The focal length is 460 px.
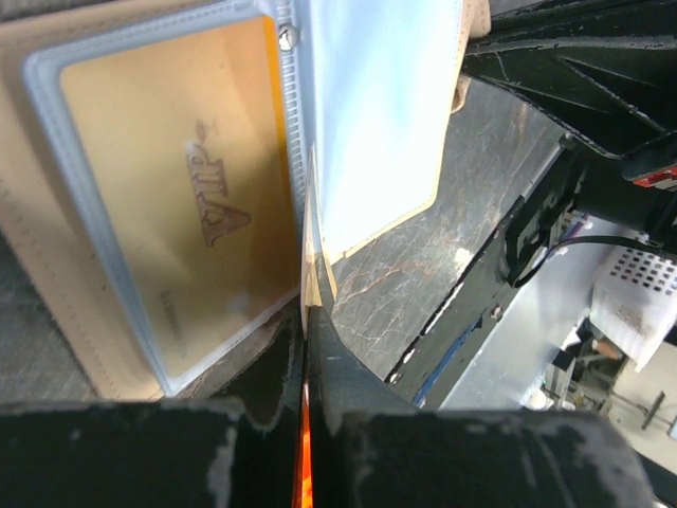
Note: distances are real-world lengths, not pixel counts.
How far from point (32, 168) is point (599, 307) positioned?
31.99 inches

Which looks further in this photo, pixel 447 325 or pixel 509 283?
pixel 509 283

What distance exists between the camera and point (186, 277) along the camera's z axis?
0.120 metres

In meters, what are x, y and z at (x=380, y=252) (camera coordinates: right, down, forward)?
(0.019, -0.001, 0.212)

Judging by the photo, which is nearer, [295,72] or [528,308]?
[295,72]

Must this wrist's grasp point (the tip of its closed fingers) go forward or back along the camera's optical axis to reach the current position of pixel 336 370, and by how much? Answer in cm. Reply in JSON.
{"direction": "back", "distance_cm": 5.9}

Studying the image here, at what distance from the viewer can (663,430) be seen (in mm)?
4484

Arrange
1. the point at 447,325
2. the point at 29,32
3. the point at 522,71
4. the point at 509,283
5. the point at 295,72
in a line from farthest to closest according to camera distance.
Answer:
1. the point at 509,283
2. the point at 447,325
3. the point at 522,71
4. the point at 295,72
5. the point at 29,32

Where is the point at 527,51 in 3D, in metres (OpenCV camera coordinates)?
(0.066, -0.071, 0.164)

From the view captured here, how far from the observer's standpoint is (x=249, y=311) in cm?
15.1

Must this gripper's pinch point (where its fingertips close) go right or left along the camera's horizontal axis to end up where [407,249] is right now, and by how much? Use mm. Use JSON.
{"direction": "right", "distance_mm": 45}

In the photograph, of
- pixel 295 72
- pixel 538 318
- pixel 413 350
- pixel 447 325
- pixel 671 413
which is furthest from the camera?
pixel 671 413

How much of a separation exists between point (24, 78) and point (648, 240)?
0.370 m

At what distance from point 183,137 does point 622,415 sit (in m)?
5.772

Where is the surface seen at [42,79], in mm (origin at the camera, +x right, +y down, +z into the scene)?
(-52, -30, 77)

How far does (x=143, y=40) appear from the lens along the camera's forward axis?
0.088 m

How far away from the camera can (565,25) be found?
0.512 ft

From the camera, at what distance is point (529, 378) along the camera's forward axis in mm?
653

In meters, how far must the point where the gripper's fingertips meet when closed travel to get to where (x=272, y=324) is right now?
0.025

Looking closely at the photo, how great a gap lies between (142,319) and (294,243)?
55 millimetres

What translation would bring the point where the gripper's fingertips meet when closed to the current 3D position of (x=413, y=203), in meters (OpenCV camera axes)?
(0.042, -0.040, 0.044)

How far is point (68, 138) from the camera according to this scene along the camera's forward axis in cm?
8.4

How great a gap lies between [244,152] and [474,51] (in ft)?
0.339

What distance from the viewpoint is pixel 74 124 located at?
0.275ft

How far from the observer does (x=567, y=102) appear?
0.186 metres

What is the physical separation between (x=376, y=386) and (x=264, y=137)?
7.2cm

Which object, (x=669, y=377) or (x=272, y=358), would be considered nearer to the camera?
(x=272, y=358)
